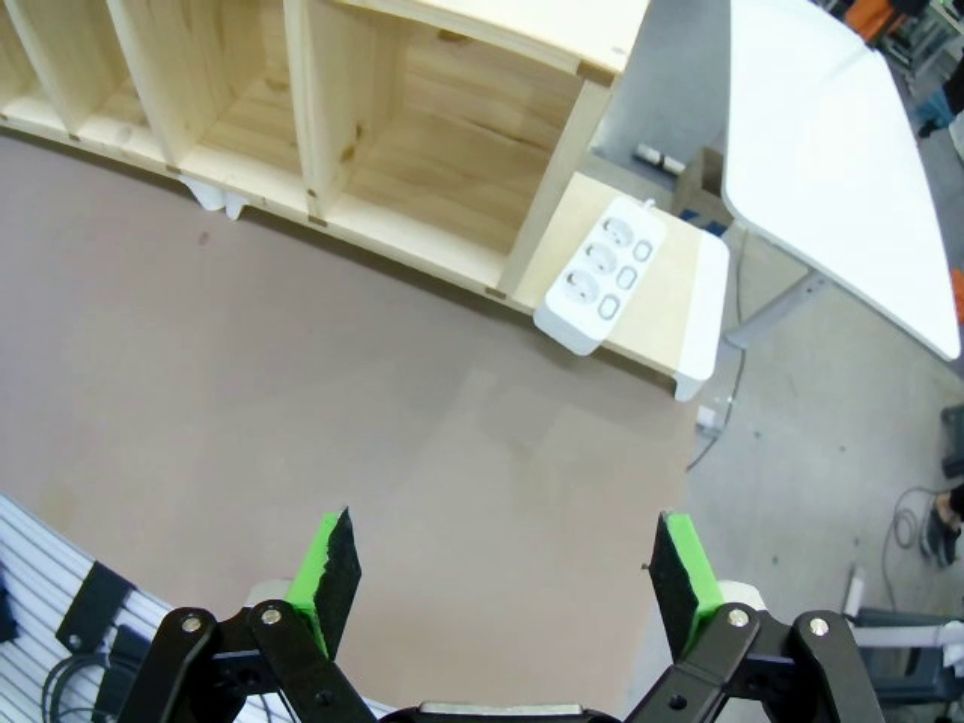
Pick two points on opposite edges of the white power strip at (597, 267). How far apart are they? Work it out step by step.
Physical size ≈ 6.9 cm
Edge pixels: (575, 252), (634, 291)
Apparent size = sqrt((634 - 575)^2 + (291 - 252)^2) = 71 px
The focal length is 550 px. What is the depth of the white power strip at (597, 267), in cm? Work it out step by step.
Distance = focal length * physical size / apparent size = 550 * 6.9 / 71 = 53.5 cm
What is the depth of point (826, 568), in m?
1.52
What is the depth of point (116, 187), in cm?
55.0
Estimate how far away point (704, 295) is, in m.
0.58
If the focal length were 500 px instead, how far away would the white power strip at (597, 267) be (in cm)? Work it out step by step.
Distance = focal length * physical size / apparent size = 500 * 6.9 / 71 = 48.6 cm
